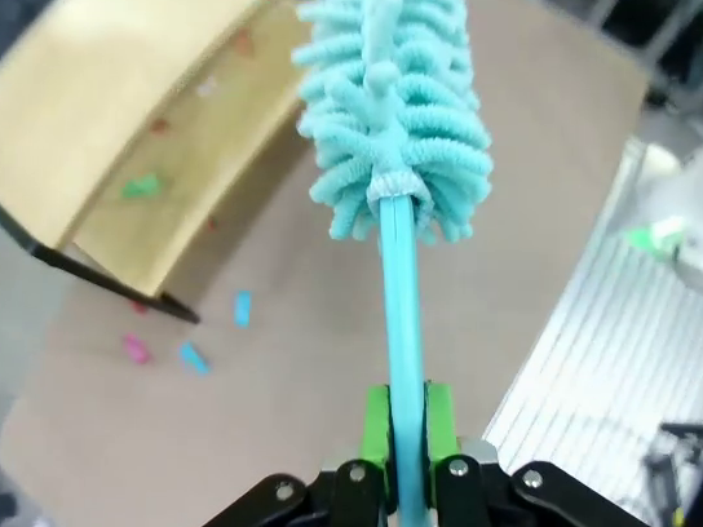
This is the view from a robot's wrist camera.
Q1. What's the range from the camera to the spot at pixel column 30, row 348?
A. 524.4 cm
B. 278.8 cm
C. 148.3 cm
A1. C. 148.3 cm

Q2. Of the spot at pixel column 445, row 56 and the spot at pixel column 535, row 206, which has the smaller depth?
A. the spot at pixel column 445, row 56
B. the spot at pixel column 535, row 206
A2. A. the spot at pixel column 445, row 56

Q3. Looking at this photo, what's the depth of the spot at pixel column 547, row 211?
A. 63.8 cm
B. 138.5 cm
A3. A. 63.8 cm

